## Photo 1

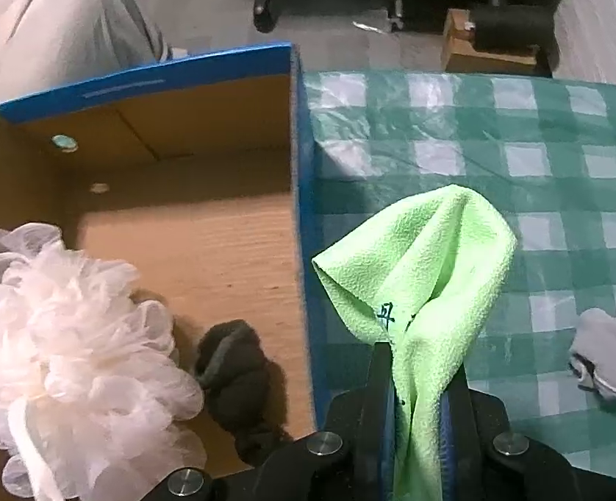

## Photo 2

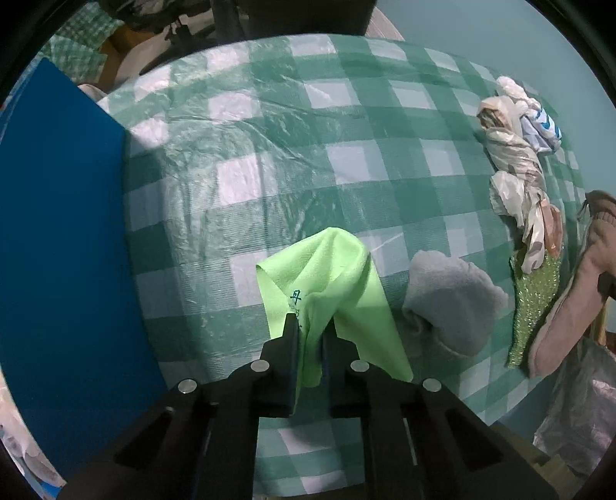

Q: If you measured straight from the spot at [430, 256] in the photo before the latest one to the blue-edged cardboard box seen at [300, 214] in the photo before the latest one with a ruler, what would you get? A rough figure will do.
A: 10cm
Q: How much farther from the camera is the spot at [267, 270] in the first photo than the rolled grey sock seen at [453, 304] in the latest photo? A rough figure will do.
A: 21cm
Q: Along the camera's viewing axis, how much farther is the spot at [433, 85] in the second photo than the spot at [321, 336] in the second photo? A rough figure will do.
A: 4cm
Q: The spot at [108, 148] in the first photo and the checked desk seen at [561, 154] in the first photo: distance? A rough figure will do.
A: 35cm
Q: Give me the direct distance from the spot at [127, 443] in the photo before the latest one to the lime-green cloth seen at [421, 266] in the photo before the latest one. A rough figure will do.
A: 18cm
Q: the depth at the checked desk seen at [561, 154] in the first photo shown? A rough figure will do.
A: 31cm
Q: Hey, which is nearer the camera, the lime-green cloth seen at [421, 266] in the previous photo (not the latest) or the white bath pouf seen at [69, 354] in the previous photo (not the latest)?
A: the lime-green cloth
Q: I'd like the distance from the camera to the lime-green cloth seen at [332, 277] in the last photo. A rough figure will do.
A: 12cm
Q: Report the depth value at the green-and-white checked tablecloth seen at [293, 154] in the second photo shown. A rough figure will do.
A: 13cm
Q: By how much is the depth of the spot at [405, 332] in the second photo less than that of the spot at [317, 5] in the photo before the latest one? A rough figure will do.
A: 114cm
